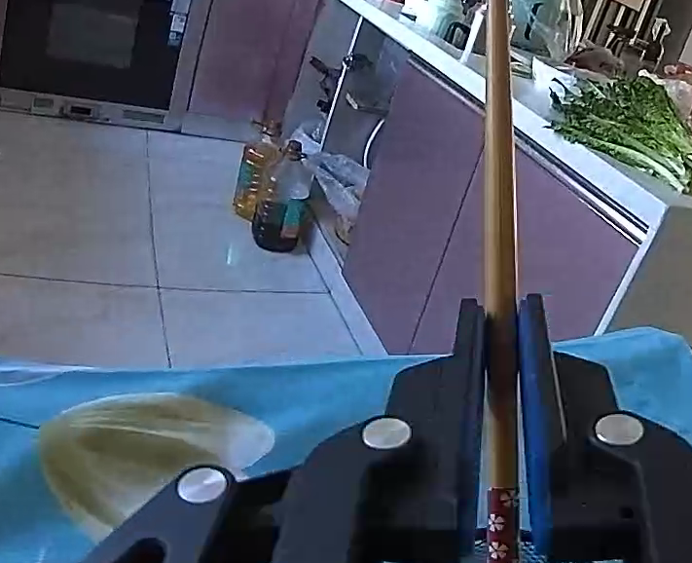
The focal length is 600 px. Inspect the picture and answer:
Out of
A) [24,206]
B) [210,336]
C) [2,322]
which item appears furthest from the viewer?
[24,206]

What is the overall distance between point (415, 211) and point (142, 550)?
1.281 m

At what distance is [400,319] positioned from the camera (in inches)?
54.93

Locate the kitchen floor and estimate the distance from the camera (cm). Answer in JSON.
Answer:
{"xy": [102, 234], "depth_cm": 173.3}

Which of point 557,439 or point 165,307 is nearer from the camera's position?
point 557,439

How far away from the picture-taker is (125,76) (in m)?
2.203

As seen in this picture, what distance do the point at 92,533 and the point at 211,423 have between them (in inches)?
4.10

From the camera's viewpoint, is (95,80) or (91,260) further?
(95,80)

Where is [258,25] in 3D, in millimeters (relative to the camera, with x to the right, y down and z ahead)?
(-388, -993, 2243)

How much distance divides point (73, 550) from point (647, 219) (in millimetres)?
735

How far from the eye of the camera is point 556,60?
5.158 ft

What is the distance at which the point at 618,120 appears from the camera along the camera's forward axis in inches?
33.10

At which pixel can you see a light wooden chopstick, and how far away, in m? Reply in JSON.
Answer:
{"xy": [498, 156], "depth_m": 0.146}

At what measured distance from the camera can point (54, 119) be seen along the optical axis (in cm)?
218.6

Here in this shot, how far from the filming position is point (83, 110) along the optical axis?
222.7 cm

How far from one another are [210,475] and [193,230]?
1.895 metres

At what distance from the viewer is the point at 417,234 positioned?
1310 mm

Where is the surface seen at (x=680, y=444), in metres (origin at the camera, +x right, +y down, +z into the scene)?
(0.045, 0.025, 0.073)

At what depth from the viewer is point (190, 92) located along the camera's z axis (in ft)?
7.638
